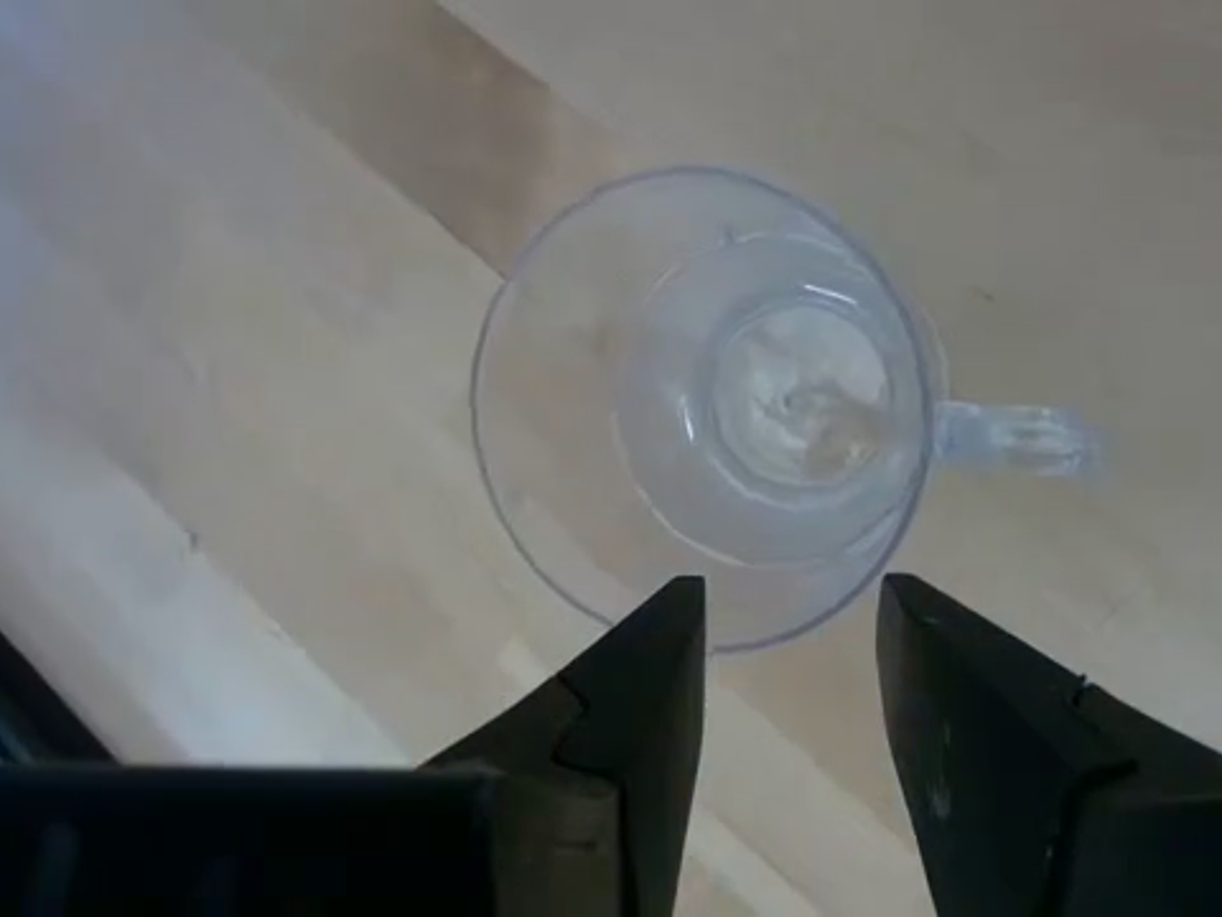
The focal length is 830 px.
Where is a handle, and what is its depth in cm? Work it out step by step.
Position in the image: (1022, 436)
Edges: (936, 434), (1096, 444)
Apparent size = √((1096 − 936)² + (444 − 434)²) = 160 px
Real size ≈ 3.4 cm
Depth = focal length × real size / apparent size = 830 × 3.4 / 160 = 17.6 cm
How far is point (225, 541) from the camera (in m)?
0.269
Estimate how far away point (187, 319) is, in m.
0.265
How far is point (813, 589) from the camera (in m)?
0.202
